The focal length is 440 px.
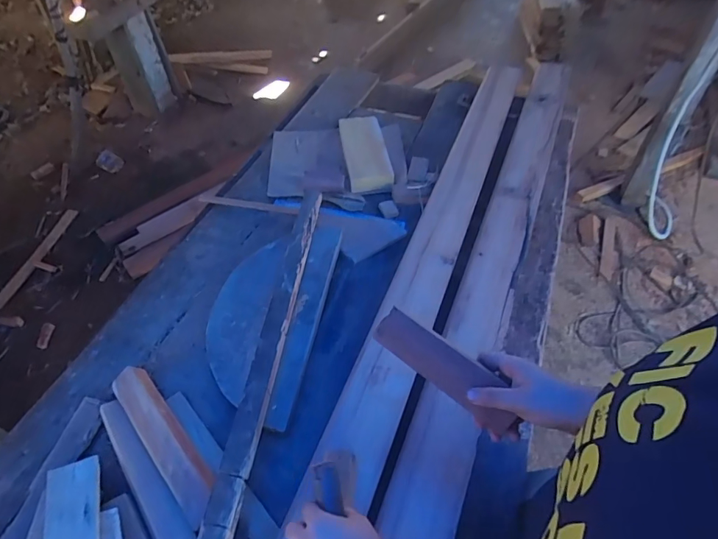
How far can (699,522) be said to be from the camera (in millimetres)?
214

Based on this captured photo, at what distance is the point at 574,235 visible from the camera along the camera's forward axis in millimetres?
2084

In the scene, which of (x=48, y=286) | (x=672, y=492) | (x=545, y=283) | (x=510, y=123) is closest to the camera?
(x=672, y=492)

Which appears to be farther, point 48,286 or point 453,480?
point 48,286

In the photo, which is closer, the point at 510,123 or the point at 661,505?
the point at 661,505

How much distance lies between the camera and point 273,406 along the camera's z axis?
71.9 centimetres

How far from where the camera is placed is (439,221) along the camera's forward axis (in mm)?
954

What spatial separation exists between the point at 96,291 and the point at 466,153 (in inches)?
62.69

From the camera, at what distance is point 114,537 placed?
1.867 ft

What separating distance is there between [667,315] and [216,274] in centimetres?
174.6

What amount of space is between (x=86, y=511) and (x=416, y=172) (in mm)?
933

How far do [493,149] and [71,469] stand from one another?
3.797 ft

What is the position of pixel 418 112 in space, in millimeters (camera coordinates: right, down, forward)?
(195, -520, 1479)

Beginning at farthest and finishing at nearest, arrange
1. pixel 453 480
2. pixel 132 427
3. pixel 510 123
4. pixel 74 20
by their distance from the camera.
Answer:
pixel 74 20
pixel 510 123
pixel 132 427
pixel 453 480

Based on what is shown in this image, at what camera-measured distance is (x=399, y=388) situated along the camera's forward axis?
700 mm

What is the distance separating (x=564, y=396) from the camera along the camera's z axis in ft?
1.50

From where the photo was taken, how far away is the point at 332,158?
119.1 cm

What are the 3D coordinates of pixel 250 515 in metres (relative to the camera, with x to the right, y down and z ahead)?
(-0.160, 0.360, 0.640)

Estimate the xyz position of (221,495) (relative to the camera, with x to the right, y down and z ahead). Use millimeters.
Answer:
(-184, 301, 582)

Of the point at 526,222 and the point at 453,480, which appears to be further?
the point at 526,222

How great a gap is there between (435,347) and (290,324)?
1.198 feet

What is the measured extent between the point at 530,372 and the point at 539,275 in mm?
511

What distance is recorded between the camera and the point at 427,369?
0.53 meters
